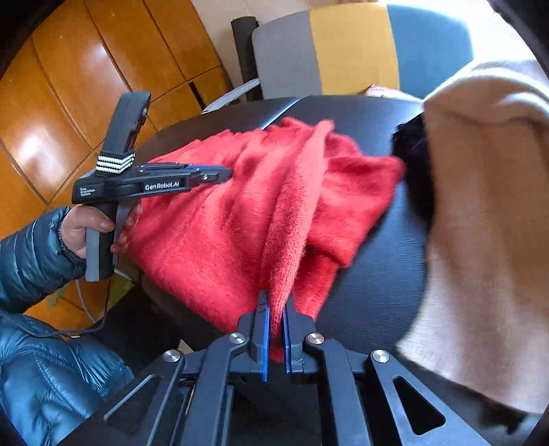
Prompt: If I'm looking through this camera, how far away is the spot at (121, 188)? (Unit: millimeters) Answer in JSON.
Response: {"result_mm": 146}

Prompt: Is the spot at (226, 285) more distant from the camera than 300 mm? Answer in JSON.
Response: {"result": false}

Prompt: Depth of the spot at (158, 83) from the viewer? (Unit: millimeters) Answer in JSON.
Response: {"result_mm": 883}

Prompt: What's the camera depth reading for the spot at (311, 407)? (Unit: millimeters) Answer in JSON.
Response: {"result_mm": 109}

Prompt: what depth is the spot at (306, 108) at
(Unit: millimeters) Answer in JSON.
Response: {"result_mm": 408}

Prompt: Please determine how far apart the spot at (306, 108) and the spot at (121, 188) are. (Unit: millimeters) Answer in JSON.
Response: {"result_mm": 415}

